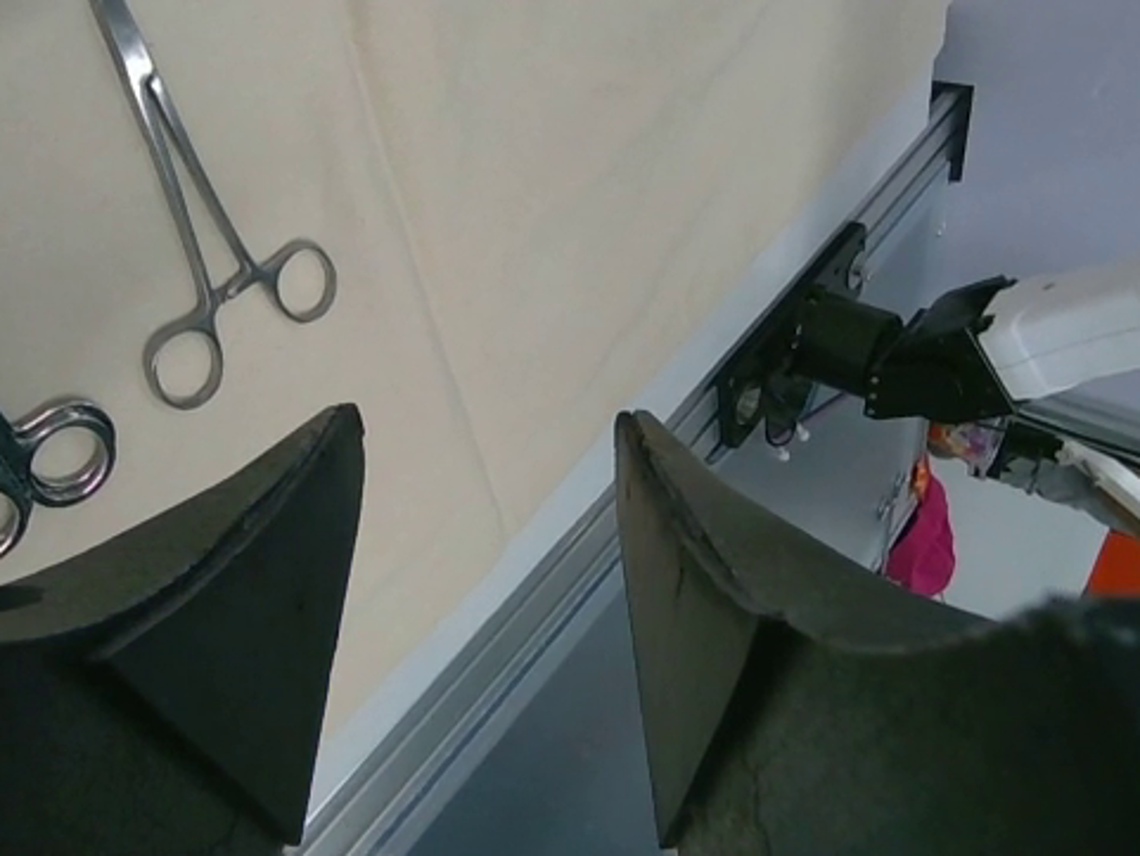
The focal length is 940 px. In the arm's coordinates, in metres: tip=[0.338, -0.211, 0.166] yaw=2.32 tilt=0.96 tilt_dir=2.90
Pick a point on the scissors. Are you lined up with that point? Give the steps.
Scissors: at (145, 88)
Going straight down, the gripper lands at: (68, 229)
Error right in the picture: about 0.026 m
Error up in the picture: about 0.032 m
Picture right, in the arm's axes = (cos(yaw), sin(yaw)) = (cos(2.32), sin(2.32)) = (-0.681, 0.732)
Picture up, in the arm's axes = (-sin(yaw), cos(yaw)) = (-0.732, -0.681)
Move = error right * picture right + error up * picture up = 0.026 * (-0.681, 0.732) + 0.032 * (-0.732, -0.681) = (-0.041, -0.003) m
Target = tip + move = (0.338, -0.211) + (-0.041, -0.003) = (0.297, -0.214) m
Length of the move = sqrt((-0.041)^2 + (-0.003)^2) = 0.041 m
Lined up (within 0.02 m)? 0.041 >= 0.02, so no
